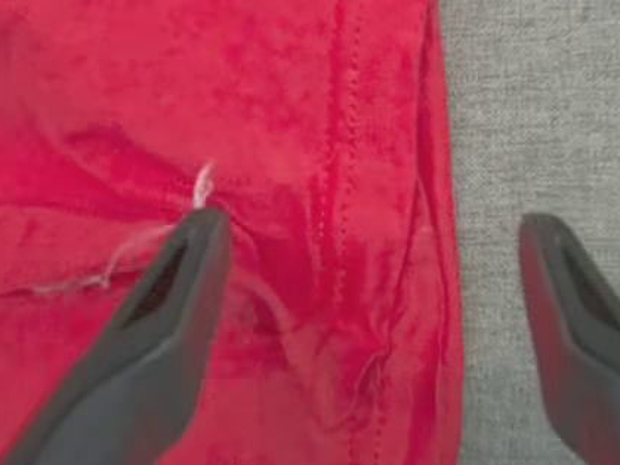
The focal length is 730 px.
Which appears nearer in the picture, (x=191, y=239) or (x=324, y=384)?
(x=191, y=239)

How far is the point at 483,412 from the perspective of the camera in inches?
5.81

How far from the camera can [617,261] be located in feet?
0.464

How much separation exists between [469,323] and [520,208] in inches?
1.00

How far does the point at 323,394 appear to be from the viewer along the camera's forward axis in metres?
0.144

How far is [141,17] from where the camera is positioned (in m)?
0.146

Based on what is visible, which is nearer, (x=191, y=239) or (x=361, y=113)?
(x=191, y=239)

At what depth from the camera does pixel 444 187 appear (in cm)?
14.5

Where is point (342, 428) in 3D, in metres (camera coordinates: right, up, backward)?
(0.007, -0.037, -0.143)

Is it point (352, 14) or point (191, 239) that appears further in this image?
point (352, 14)

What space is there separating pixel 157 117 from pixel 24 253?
45 millimetres

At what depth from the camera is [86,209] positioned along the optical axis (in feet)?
0.520

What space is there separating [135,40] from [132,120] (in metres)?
0.016

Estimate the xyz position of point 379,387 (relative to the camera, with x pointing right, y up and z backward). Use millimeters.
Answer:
(14, -29, -143)

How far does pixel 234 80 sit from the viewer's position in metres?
0.143

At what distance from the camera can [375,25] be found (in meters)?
0.138

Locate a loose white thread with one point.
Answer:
(203, 185)

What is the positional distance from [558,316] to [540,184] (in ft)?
0.213
